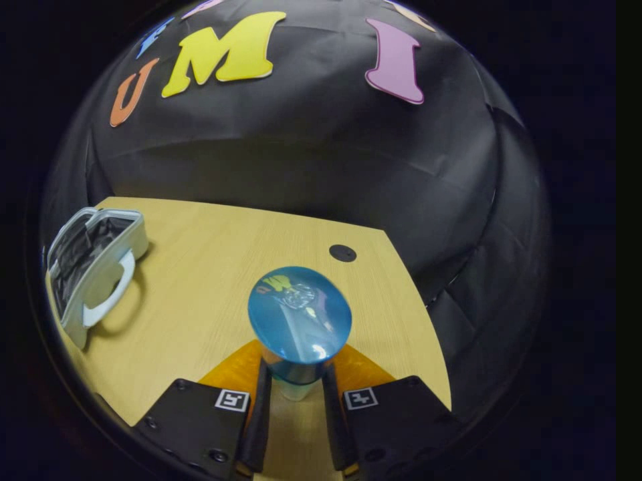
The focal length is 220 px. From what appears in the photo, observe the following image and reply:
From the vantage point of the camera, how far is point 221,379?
0.234 ft

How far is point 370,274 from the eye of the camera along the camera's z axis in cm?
42.0

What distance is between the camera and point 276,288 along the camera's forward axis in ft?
0.27

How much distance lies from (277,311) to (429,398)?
2.88 inches

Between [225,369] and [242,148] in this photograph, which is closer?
[225,369]

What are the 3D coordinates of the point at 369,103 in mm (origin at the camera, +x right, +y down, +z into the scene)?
(140, -406, 461)

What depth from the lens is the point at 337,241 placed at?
19.91 inches

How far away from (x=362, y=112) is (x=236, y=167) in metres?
0.38

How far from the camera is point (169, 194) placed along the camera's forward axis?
56.3 centimetres

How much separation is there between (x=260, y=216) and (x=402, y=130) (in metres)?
0.47

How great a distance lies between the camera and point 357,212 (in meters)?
0.64

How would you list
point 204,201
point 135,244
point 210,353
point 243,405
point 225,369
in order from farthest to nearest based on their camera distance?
point 204,201 > point 135,244 > point 210,353 > point 225,369 > point 243,405

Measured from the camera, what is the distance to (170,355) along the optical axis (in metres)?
0.18

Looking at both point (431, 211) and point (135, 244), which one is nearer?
point (135, 244)

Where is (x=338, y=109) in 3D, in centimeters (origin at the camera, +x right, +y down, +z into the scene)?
(5.6, -38.0, 46.9)

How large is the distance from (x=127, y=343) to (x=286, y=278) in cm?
26.9

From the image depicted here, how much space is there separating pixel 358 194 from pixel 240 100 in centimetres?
44.1

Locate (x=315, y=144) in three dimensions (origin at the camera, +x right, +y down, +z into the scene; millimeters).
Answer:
(-5, -284, 523)

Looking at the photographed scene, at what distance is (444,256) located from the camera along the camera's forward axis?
30.21 inches

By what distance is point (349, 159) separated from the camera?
0.55 meters

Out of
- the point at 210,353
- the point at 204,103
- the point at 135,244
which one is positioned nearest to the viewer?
the point at 210,353

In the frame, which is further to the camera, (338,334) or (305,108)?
(305,108)

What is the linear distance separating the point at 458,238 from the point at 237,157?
0.80m
